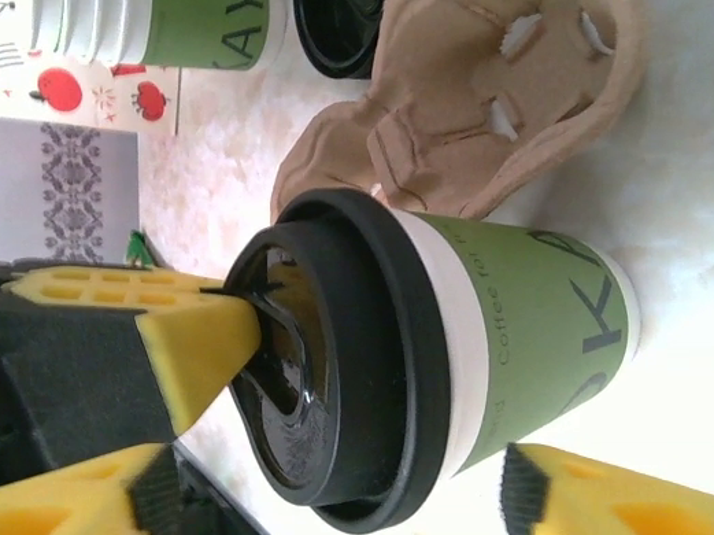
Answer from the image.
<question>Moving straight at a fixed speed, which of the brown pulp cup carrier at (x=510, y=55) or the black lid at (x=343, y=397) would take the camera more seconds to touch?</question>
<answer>The brown pulp cup carrier</answer>
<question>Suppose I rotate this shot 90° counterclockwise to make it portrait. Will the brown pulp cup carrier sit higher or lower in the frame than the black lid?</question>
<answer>Higher</answer>
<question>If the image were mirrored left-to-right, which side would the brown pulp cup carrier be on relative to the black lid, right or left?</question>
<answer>Left</answer>
